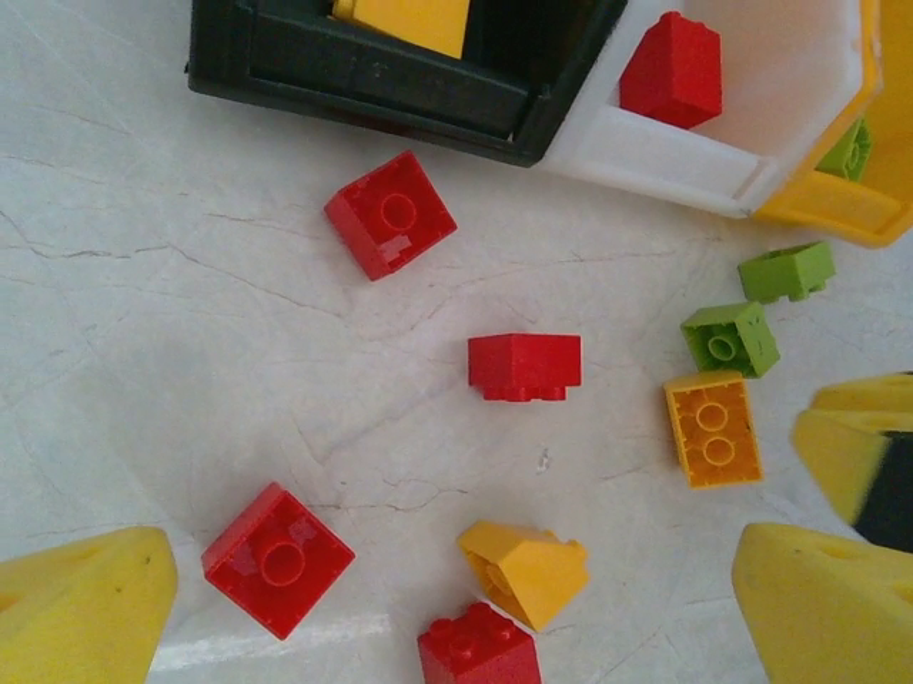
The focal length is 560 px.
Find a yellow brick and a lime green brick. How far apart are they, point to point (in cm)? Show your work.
Yellow brick: at (531, 573), depth ≈ 19.5 cm
Lime green brick: at (731, 338), depth ≈ 25.8 cm
Difference in the image plane ≈ 13.1 cm
Depth difference = 25.8 - 19.5 = 6.3 cm
Distance = sqrt(difference in the image plane^2 + depth difference^2) = sqrt(13.1^2 + 6.3^2) = 14.5 cm
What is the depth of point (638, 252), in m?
0.269
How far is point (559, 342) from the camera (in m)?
0.205
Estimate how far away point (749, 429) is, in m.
0.247
